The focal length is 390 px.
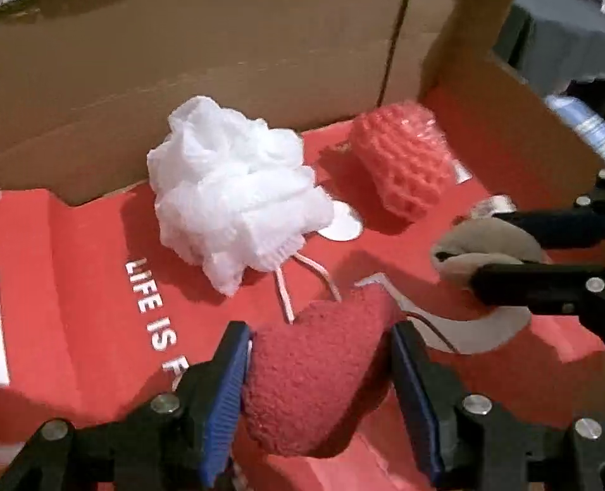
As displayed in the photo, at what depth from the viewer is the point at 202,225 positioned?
0.161 meters

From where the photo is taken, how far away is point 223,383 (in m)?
0.088

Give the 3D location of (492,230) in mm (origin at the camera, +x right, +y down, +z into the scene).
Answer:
(80, -6, 150)

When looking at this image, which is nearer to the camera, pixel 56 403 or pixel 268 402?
pixel 268 402

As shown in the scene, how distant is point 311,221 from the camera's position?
19.9 centimetres

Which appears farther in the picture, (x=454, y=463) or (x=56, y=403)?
(x=56, y=403)

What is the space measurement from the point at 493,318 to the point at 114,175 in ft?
0.803

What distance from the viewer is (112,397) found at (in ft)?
0.519

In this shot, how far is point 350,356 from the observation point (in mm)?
112

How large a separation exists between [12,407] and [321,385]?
0.132 m

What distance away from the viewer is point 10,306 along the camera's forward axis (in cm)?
14.4

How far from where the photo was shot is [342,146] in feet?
0.896

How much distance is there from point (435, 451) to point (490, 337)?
0.155 m

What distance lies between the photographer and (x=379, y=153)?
0.216 meters

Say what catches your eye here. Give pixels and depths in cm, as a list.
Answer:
- fuzzy red heart-shaped cushion (313,383): 10.4 cm
- open red-lined cardboard box (168,48): 17.2 cm

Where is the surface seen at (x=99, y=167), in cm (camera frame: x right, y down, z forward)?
(-12.1, -4.6, 20.6)

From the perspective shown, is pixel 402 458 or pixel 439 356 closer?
pixel 402 458

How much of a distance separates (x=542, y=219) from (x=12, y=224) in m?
0.258
